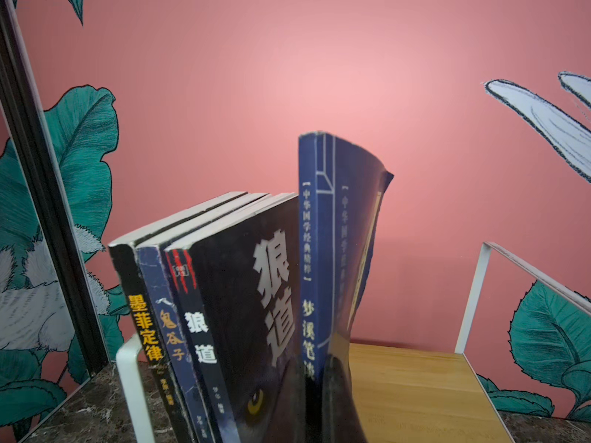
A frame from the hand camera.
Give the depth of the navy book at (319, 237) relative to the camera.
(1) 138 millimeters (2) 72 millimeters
2
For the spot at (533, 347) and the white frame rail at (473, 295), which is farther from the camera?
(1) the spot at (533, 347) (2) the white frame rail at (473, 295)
1
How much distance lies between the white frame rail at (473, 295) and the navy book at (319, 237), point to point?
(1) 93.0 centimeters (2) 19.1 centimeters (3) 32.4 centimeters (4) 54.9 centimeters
3
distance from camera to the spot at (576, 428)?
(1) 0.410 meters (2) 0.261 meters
1
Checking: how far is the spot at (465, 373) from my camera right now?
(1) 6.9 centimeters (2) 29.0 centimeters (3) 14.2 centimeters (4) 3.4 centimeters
2
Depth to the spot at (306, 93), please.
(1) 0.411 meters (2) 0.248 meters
1
